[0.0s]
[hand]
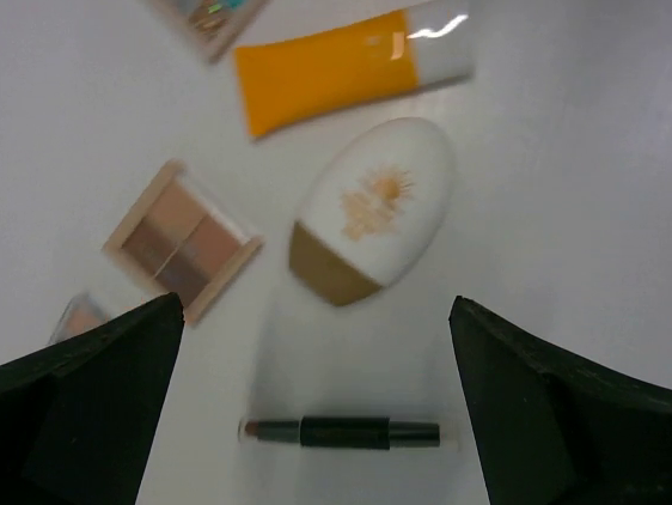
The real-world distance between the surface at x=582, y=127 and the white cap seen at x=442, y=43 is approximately 7.7 centimetres.
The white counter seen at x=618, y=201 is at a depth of 21.9 centimetres.
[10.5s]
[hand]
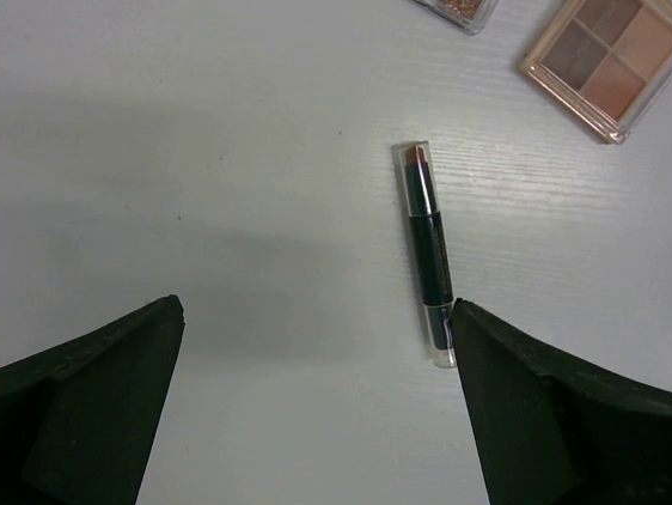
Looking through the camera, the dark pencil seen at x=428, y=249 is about 24.2 centimetres away.
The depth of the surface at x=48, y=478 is 8.2 centimetres.
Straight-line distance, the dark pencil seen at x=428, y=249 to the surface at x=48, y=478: 19.2 centimetres.
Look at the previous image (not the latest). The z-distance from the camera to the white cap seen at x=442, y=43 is 21.7 centimetres.
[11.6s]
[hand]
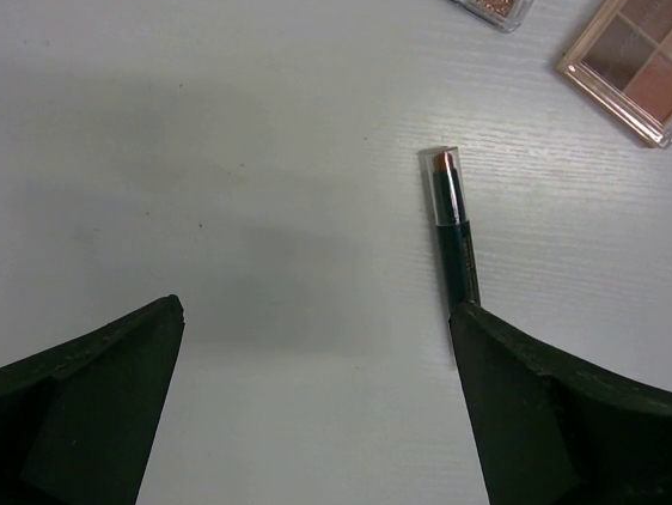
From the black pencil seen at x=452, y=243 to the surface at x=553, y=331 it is 8.0 centimetres.
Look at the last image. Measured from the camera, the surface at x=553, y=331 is 25.3 centimetres away.
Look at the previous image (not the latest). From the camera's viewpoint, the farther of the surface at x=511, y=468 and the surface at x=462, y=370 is the surface at x=462, y=370.
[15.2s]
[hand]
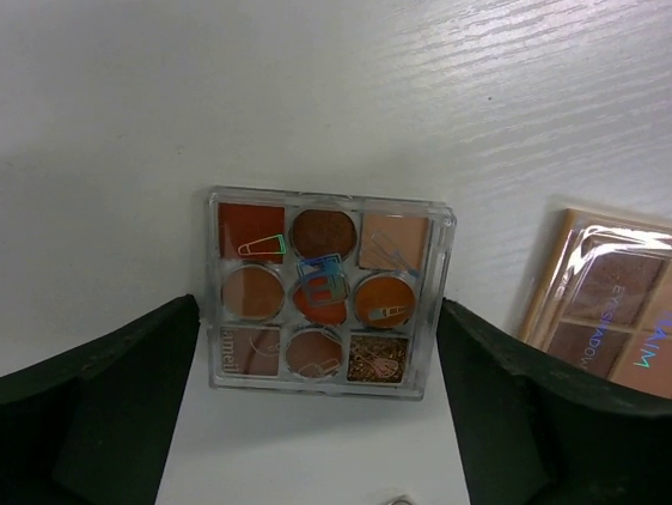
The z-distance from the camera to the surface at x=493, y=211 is 13.9 centimetres.
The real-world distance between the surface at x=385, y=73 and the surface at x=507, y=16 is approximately 3.4 centimetres.
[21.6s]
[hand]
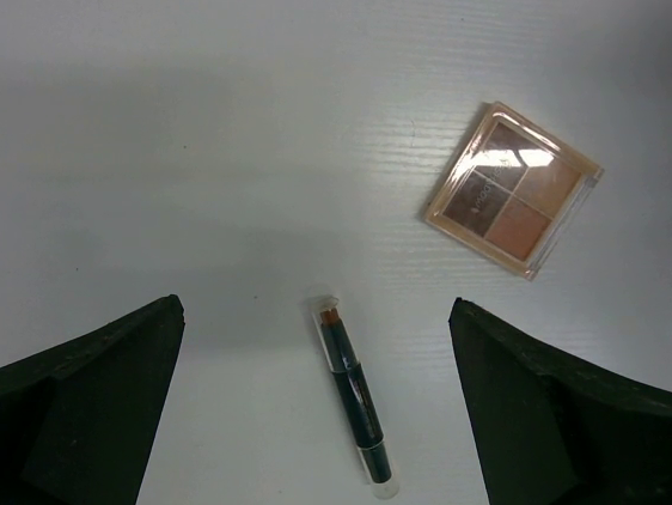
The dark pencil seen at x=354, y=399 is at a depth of 25.2 centimetres.
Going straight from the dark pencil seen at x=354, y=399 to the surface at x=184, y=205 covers 13.5 centimetres.
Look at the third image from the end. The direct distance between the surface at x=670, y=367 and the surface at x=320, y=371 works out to 19.5 centimetres.
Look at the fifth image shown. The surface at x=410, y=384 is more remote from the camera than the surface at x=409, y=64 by 3.9 centimetres.
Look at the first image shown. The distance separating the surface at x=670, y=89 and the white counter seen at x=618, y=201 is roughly 5.3 centimetres.
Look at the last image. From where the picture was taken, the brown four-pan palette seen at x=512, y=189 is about 23.9 centimetres away.
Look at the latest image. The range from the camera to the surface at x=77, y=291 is 24.4 centimetres.
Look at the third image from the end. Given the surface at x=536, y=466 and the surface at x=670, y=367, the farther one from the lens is the surface at x=670, y=367.
